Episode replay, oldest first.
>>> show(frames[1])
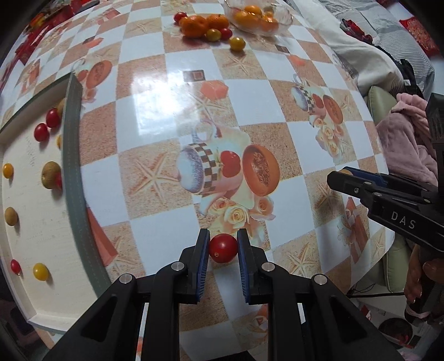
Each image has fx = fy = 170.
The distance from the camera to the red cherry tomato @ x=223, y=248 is 4.1 in.
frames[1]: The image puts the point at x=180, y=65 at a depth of 6.4 in.
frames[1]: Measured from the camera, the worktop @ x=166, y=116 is 6.1 in away.
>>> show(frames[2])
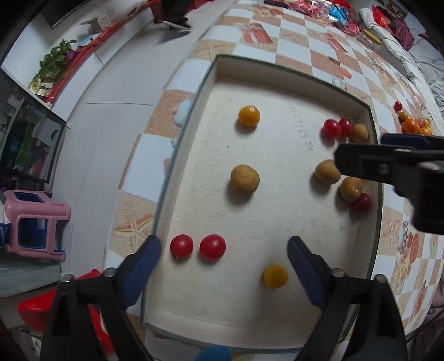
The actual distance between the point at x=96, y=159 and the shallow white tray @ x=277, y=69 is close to 39.5 in.
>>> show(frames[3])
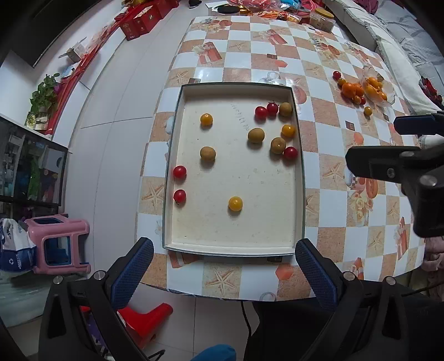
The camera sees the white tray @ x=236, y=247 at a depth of 10.1 in.
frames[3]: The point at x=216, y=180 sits 10.7 in from the camera.
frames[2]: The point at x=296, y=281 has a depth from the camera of 5.4 in.
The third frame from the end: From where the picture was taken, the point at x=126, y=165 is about 5.6 in away.
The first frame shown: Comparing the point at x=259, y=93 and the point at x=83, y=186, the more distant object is the point at x=259, y=93.
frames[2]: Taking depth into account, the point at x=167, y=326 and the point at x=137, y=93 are 45.0 in apart.
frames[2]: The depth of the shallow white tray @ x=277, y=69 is 6.0 in.
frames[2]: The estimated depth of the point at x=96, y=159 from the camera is 30.5 in.
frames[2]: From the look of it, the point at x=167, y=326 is 4.4 in from the camera.
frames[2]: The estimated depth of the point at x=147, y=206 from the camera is 6.0 in.
